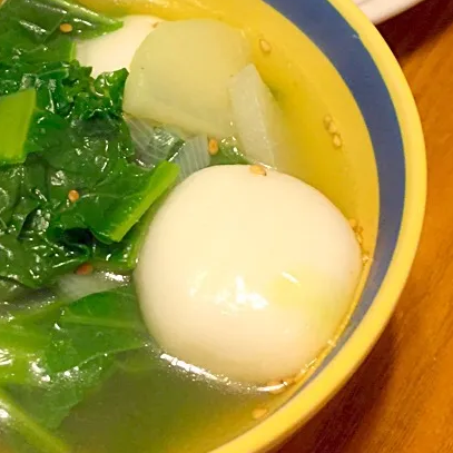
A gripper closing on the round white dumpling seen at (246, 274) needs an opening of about 4.2 centimetres.
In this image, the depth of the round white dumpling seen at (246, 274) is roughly 24.0 centimetres.
